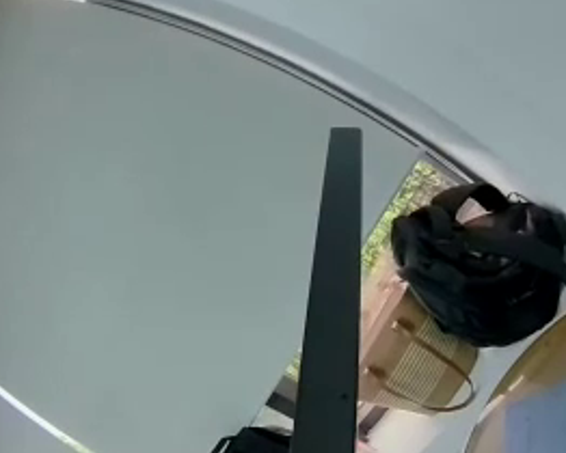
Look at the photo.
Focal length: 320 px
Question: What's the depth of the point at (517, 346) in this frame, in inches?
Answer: approximately 24.4 inches

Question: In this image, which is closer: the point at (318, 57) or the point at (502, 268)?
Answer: the point at (502, 268)

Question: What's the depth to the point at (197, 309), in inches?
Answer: approximately 39.9 inches

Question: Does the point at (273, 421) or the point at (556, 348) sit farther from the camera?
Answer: the point at (273, 421)

